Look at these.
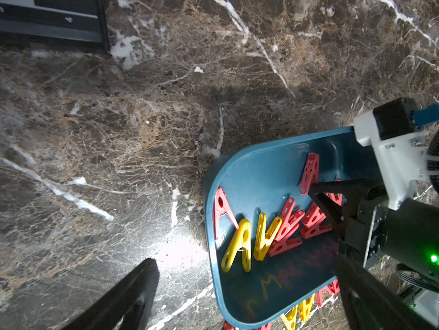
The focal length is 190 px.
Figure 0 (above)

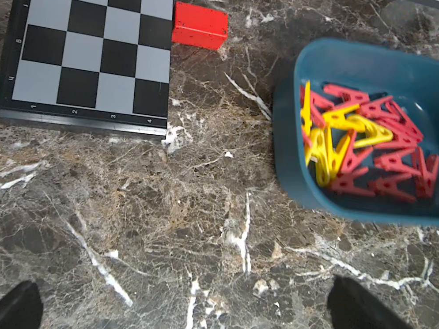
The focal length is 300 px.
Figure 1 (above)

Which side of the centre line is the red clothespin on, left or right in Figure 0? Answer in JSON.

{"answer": "right"}

